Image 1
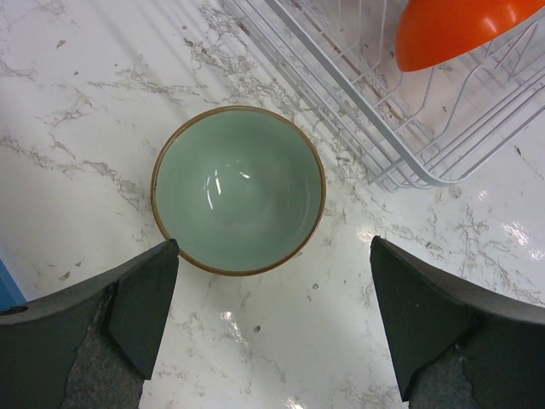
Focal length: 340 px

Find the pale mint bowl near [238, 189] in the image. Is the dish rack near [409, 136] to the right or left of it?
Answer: right
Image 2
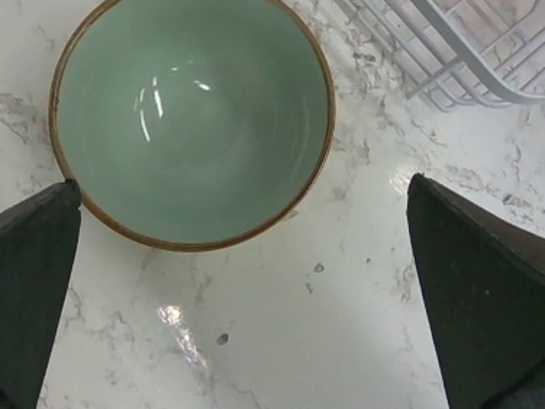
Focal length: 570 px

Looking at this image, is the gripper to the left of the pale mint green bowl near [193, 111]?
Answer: no
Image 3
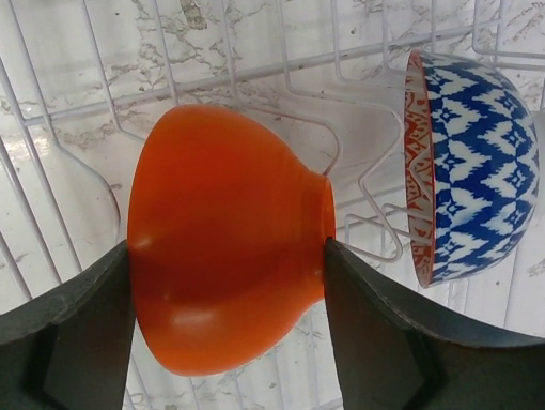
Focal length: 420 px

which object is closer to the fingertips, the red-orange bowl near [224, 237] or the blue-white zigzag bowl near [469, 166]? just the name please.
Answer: the red-orange bowl
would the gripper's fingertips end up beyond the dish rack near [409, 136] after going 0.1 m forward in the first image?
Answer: no
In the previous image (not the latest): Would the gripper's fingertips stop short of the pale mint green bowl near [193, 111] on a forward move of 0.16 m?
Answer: no
